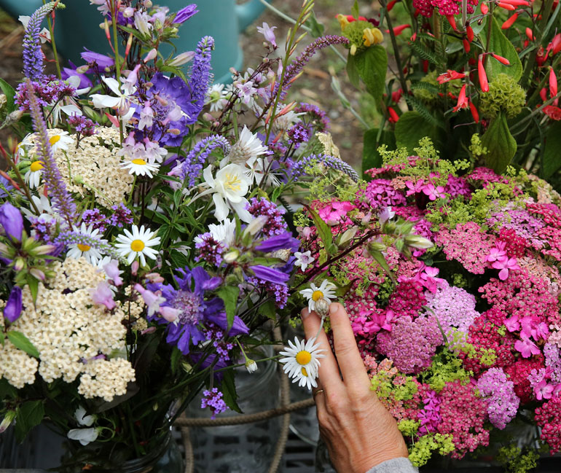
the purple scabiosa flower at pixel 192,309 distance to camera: 76.0 cm
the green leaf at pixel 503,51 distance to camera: 101.6 cm
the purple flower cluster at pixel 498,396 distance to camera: 87.2 cm
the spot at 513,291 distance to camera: 91.3 cm
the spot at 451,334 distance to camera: 88.5 cm
